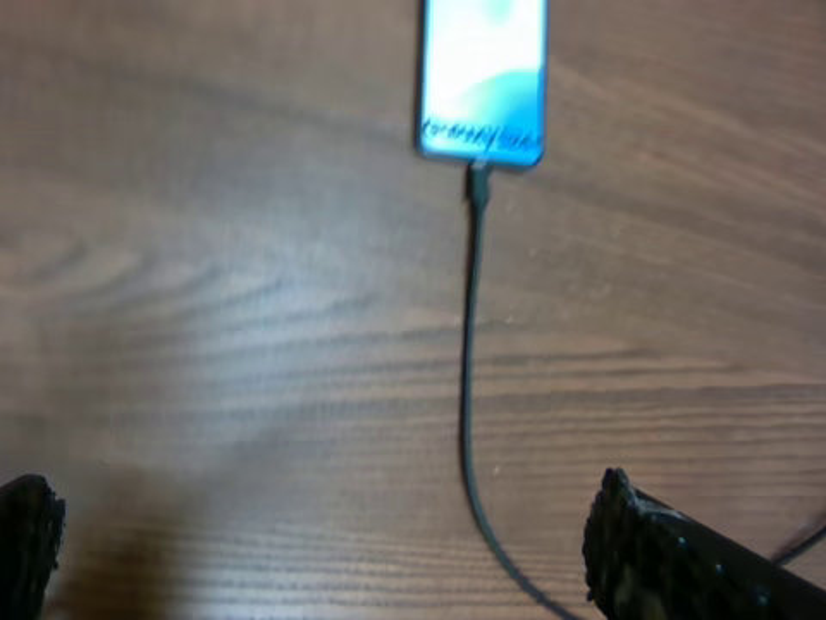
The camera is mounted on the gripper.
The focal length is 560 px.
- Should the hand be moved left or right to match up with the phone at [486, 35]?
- Right.
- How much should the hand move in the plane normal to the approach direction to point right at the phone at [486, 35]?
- 3.4 in to the right, then 2.9 in up.
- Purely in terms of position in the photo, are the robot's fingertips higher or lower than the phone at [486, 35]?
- Lower.
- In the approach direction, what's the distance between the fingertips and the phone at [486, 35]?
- 10.9 in.
